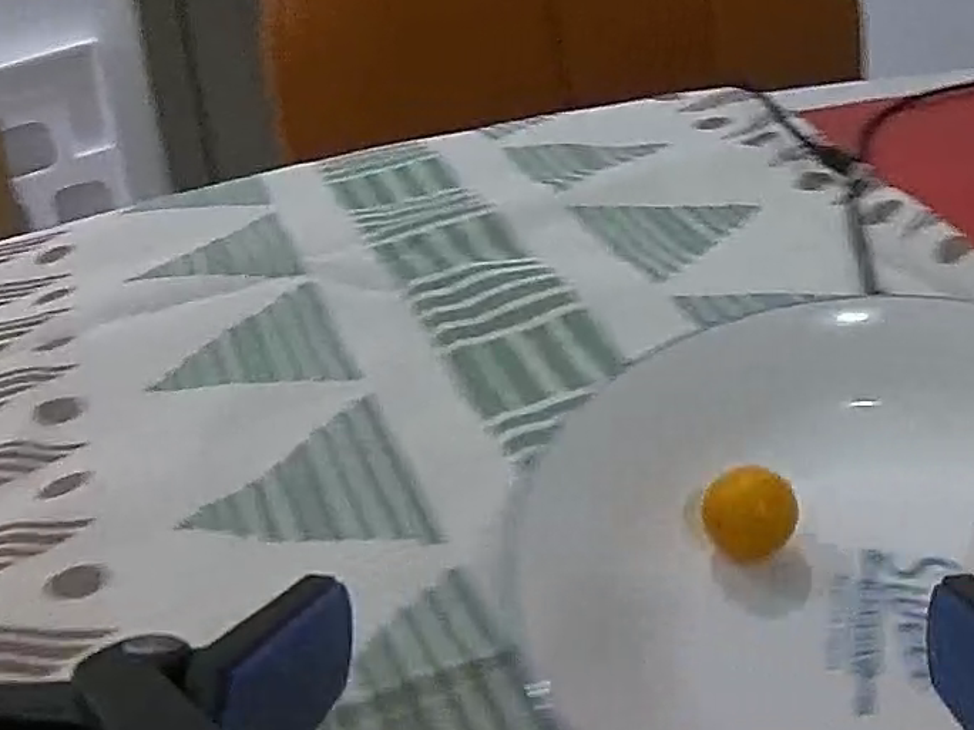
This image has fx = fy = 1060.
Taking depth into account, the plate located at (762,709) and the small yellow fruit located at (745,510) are 5 cm apart.
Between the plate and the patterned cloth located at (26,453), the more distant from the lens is the patterned cloth.
